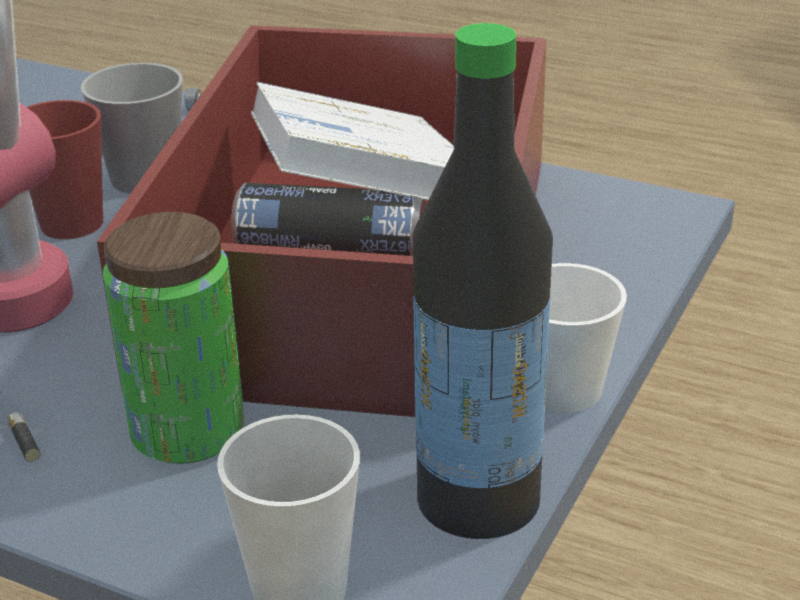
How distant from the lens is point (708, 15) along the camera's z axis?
3538mm

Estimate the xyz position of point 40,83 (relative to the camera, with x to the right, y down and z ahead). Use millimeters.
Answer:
(-371, -223, 1369)

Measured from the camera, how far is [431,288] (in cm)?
70.7

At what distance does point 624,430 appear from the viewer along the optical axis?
81.30 inches

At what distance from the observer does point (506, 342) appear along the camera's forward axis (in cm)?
71.2

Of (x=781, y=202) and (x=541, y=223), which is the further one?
(x=781, y=202)

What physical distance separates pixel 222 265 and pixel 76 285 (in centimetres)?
27.4

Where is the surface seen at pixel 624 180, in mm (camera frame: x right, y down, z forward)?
(197, -105, 1165)

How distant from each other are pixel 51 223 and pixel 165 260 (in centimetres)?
34.9

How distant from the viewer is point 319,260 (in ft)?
2.731

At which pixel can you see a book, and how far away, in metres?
[350, 142], 0.914 metres

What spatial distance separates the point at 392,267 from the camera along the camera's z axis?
82.6 cm

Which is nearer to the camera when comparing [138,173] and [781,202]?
[138,173]

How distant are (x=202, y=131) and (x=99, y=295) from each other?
14.9cm

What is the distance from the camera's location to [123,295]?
0.782m

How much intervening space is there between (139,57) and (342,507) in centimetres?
284.7

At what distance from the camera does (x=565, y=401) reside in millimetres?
881

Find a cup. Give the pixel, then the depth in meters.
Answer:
(74,172), 1.060 meters
